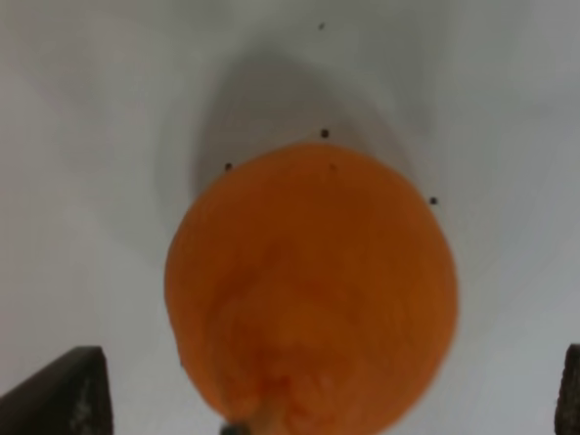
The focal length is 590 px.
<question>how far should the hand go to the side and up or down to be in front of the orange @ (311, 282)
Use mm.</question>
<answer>left 4 millimetres; up 13 millimetres</answer>
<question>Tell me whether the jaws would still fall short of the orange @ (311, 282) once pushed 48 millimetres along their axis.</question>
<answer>no</answer>
